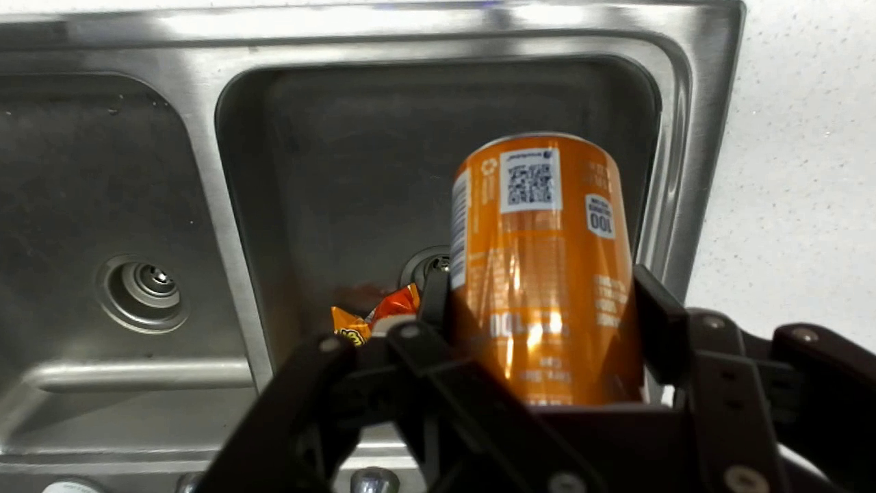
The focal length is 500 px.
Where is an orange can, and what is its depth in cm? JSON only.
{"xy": [543, 302], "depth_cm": 13.0}
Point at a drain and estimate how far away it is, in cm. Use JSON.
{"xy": [138, 292], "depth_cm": 65.5}
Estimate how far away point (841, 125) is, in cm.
39.8
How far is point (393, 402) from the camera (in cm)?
11.9
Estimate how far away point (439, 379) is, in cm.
9.5
